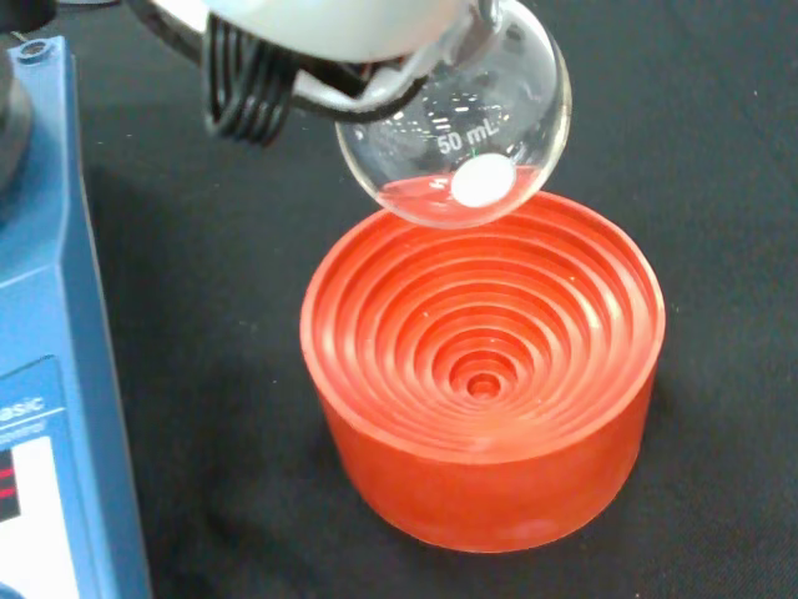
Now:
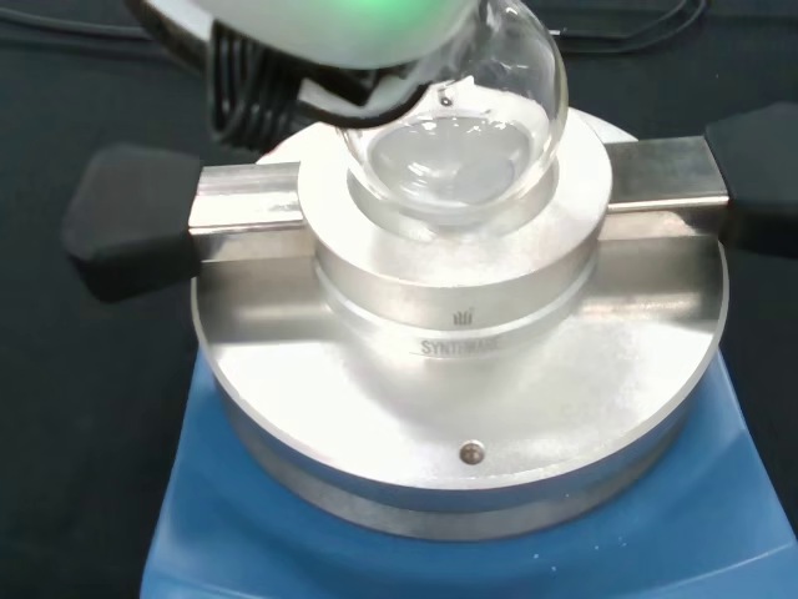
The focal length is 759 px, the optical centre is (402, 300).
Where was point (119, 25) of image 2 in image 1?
out of view
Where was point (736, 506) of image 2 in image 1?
[29, 246]
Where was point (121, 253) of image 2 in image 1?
out of view
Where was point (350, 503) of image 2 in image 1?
out of view
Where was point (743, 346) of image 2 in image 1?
[204, 179]
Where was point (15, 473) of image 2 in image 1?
out of view
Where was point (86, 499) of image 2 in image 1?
out of view
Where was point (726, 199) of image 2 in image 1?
out of view
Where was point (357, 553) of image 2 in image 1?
out of view
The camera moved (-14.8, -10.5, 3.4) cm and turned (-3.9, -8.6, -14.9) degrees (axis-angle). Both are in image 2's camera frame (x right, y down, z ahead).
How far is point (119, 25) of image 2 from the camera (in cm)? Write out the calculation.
Same point in image 1: out of view, so can't triangulate
Depth by eye: about 45.0 cm
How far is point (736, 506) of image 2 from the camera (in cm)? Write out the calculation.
Same point in image 1: (29, 246)
Lens distortion: small
Without the rotation = (29, 246) rotated by (3.9, 8.6, 14.9) degrees = (188, 123)
Shift in x = 188 - 736 = -548 px
Pixels from centre = 188 - 402 = -214 px
Depth = (focal length * move right - pixels from centre * move ahead) / shift = (759 * (-14.8) - (-214) * 3.4) / (-548) = (-11233.2 - (-727.6)) / (-548) = -10505.6 / (-548) = 19.2 cm
